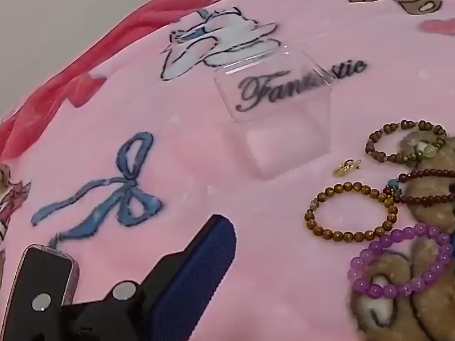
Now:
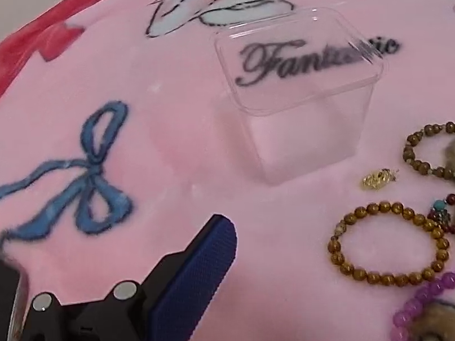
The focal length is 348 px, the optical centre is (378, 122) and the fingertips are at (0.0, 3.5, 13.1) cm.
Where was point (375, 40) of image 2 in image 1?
[346, 63]
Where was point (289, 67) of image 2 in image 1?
[277, 93]
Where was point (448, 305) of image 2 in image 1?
[396, 254]
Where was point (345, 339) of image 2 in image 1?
[315, 279]
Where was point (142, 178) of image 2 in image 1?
[169, 185]
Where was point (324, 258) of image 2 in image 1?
[302, 225]
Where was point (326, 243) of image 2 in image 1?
[304, 214]
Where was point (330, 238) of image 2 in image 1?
[306, 210]
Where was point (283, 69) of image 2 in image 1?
[273, 95]
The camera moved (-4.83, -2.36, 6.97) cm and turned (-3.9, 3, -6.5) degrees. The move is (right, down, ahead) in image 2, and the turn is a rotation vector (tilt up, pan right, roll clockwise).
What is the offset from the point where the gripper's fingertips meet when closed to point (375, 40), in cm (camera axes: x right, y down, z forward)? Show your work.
Match in image 1: (346, 63)
Lens distortion: small
With the camera's turn undone = (346, 63) rotated by (3.9, -3, 6.5) degrees = (335, 34)
Disparity in x = 335 - 375 = -40 px
Pixels from centre = 335 - 378 = -43 px
Depth = (focal length * move right - pixels from centre * move ahead) / disparity = (348 * (-4.83) - (-43) * 6.97) / (-40) = (-1680.84 - (-299.71)) / (-40) = -1381.13 / (-40) = 34.5 cm
Right of the camera = (x - centre x) * depth / focal length = (375 - 378) * 34.5 / 348 = -0.3 cm
Down from the camera = (y - centre y) * depth / focal length = (40 - 122) * 34.5 / 348 = -8.1 cm
From the fingertips = (right, down, depth) - fingertips = (-0.3, -8.1, 34.5) - (0.0, 3.5, 13.1) = (-0.3, -11.6, 21.4) cm
Would closing now pinch that exact spot? no
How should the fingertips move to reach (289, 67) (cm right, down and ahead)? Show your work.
Match in image 1: (277, 93)
Lens distortion: small
With the camera's turn undone = (277, 93) rotated by (3.9, -3, 6.5) degrees = (261, 56)
Disparity in x = 261 - 289 = -28 px
Pixels from centre = 261 - 378 = -117 px
Depth = (focal length * move right - pixels from centre * move ahead) / disparity = (348 * (-4.83) - (-117) * 6.97) / (-28) = (-1680.84 - (-815.49)) / (-28) = -865.35 / (-28) = 30.9 cm
Right of the camera: about -8.1 cm
Down from the camera: about -5.0 cm
From the fingertips = (right, down, depth) - fingertips = (-8.1, -5.0, 30.9) - (0.0, 3.5, 13.1) = (-8.1, -8.5, 17.8) cm
Would closing now pinch that exact spot? no
